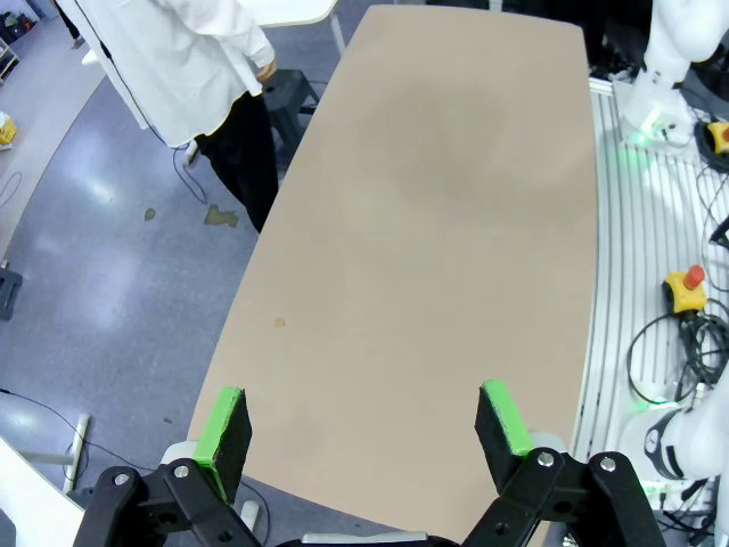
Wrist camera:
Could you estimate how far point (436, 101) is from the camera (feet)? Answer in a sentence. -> The distance between the lens and point (436, 101) is 2.7 ft.
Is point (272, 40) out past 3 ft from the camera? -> Yes.
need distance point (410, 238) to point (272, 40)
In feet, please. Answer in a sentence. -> Measured in 3D, the distance from point (410, 238) to point (272, 40) is 8.2 ft.
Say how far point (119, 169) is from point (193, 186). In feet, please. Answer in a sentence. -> Between point (119, 169) and point (193, 186), the distance is 2.3 ft.
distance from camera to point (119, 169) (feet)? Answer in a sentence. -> Relative to the camera, point (119, 169) sits at a depth of 7.4 ft.
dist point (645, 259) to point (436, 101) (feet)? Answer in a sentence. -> Taking depth into account, point (645, 259) and point (436, 101) are 1.8 ft apart.
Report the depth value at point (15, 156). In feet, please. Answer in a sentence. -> Along the camera's viewing axis, point (15, 156) is 8.2 ft out.
